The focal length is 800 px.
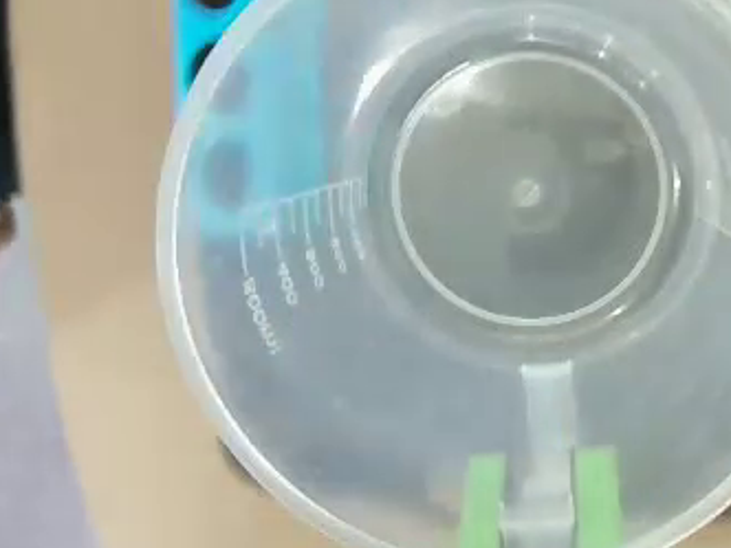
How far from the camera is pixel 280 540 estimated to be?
1.456 feet

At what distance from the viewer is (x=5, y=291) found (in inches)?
64.48

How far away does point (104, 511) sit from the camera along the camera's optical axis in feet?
1.576

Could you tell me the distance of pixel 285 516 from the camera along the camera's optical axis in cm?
43.8

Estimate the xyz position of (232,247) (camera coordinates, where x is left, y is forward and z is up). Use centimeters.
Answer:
(2.1, 12.5, 0.4)

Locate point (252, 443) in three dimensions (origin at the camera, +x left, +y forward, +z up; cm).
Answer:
(1.7, 11.4, -2.4)

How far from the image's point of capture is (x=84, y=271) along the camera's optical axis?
1.419 feet

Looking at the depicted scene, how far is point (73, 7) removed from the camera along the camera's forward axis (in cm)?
39.1

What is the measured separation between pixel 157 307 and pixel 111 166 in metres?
0.079

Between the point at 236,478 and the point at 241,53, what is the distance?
0.371m

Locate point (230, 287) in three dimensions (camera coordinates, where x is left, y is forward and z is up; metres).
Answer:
(0.021, 0.123, -0.002)

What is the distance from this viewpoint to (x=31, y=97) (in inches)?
16.27

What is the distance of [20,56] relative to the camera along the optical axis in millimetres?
408

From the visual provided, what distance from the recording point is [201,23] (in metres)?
0.307
